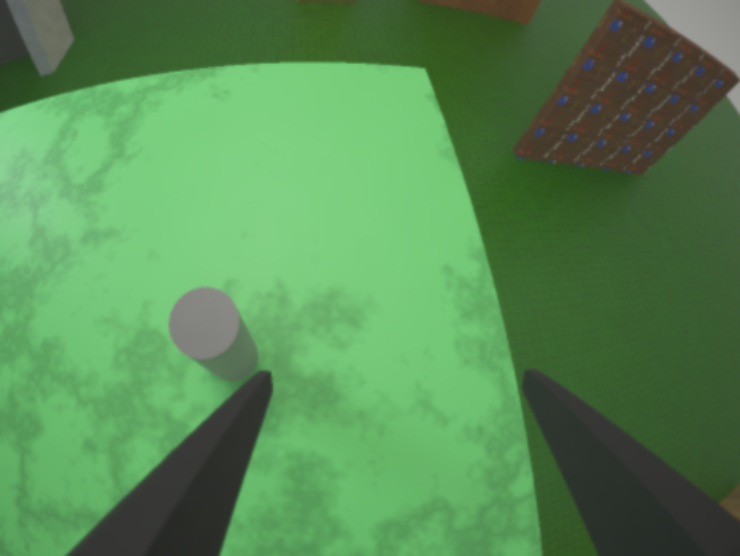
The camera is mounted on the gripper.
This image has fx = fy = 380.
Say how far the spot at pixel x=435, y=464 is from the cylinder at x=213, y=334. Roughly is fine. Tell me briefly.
Around 160 millimeters, point to point.

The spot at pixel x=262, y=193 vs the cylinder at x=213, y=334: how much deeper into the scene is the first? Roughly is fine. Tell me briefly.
The spot at pixel x=262, y=193 is 120 millimeters farther back.

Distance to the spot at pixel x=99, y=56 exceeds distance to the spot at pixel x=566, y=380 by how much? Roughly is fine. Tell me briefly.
The gap is 207 millimeters.

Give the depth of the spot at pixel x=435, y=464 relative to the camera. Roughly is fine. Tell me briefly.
That's 223 millimeters.

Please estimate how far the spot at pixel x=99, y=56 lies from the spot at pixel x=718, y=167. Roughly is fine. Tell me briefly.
Best guess: 3480 millimeters.

